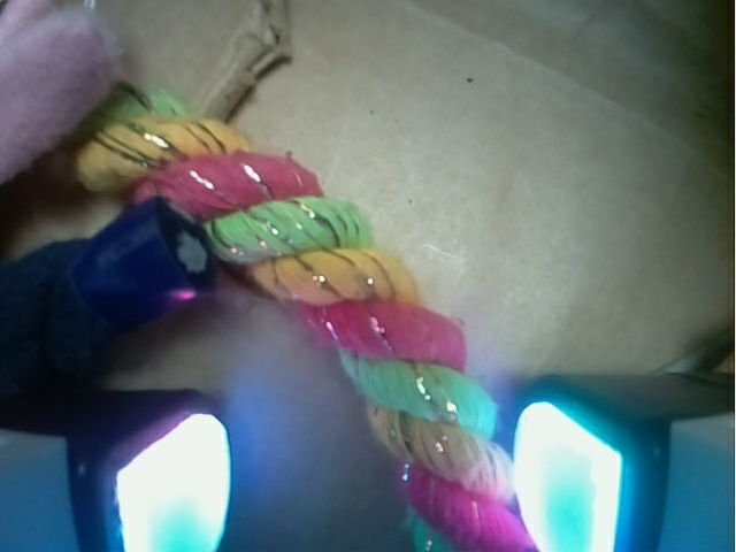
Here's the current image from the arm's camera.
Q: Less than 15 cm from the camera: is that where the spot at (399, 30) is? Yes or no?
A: Yes
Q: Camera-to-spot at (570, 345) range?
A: 8.0 cm
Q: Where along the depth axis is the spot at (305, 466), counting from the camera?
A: 8.2 cm
